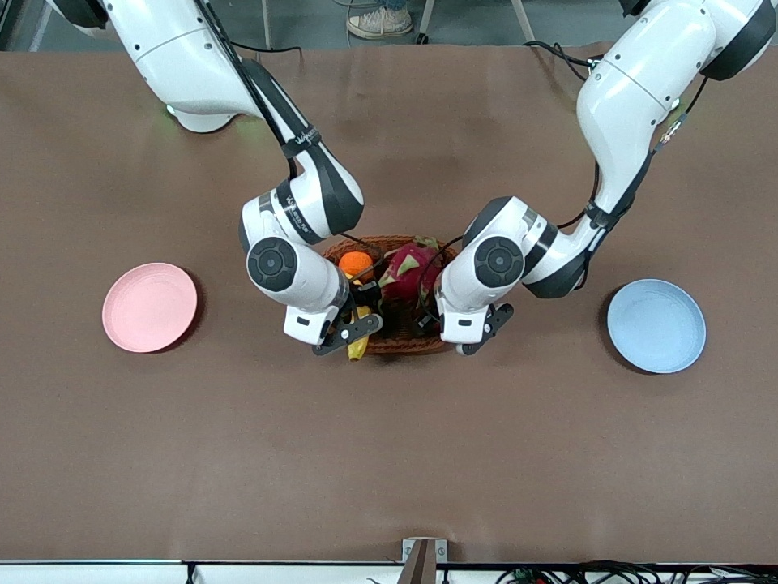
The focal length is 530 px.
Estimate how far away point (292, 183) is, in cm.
74.1
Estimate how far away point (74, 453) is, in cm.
103.6
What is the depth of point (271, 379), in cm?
108.3
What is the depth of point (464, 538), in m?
0.960
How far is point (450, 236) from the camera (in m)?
1.183
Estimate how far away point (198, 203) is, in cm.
123.0
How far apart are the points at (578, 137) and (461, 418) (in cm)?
72.1
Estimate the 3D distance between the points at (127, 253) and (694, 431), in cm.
124.2
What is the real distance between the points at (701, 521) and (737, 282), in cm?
49.4
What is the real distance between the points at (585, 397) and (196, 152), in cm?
104.2
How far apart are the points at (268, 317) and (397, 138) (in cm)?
51.6
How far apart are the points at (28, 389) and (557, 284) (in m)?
1.055
